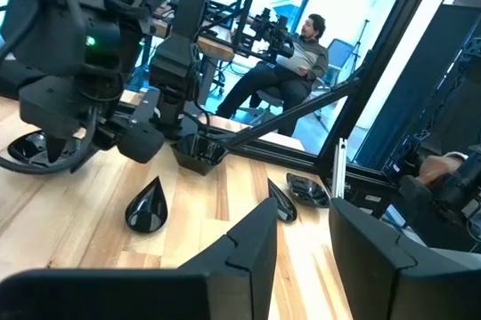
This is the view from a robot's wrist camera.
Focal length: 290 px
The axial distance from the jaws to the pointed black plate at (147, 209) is 23.0 cm.
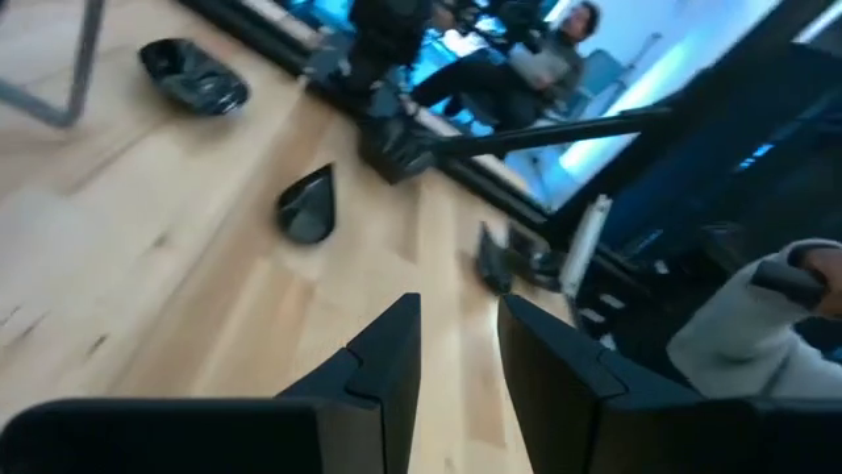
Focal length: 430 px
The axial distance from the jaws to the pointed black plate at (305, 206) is 23.6 cm.
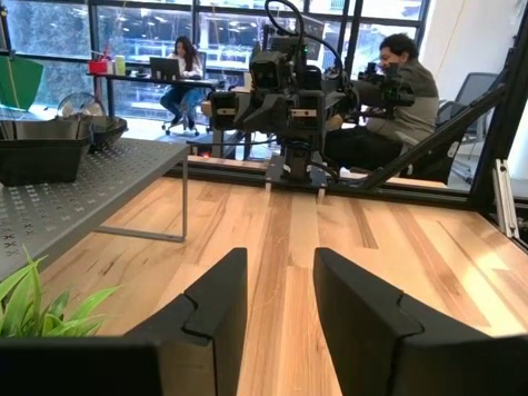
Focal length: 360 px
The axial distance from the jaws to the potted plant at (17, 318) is 2.8 cm.
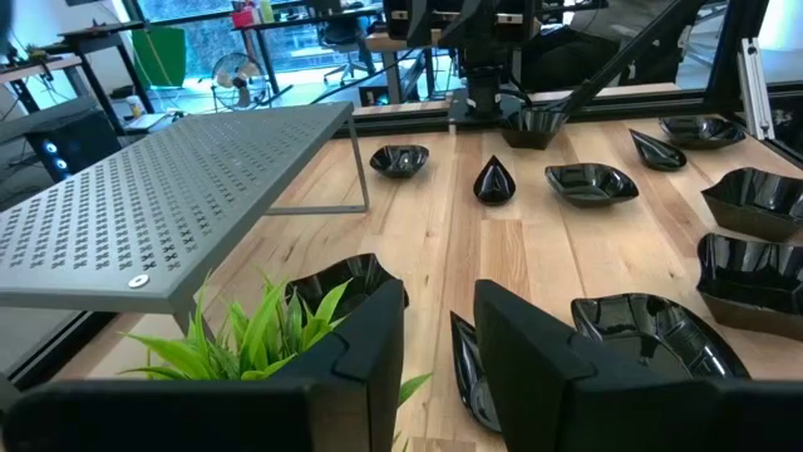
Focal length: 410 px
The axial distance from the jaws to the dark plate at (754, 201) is 27.2 cm.
